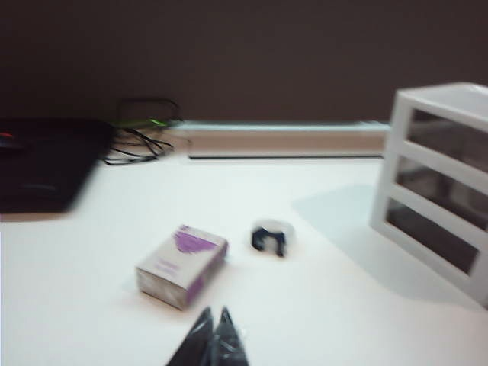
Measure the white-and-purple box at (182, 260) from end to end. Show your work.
True size ≈ 7.7 cm
Edge pixels: (154, 296), (206, 232)
Size in pixels = sqrt((206 - 154)^2 + (296 - 232)^2) = 82 px
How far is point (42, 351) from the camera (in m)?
0.26
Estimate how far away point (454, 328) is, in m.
0.29
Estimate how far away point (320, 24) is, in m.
0.60
